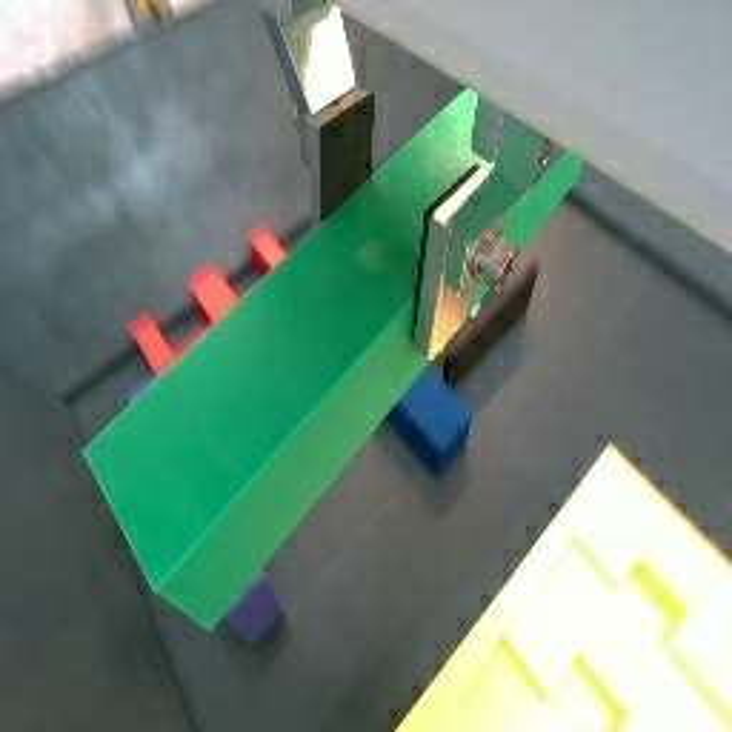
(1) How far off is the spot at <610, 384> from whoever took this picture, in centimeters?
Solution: Around 41.0 cm.
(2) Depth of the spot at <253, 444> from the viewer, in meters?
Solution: That's 0.120 m.
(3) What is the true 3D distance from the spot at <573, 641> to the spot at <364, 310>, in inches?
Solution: Approximately 8.9 in.
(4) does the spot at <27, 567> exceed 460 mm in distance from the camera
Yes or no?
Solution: No
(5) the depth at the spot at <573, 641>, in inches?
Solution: Looks like 10.4 in.
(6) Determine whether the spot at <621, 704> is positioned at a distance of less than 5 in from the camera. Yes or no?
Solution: No
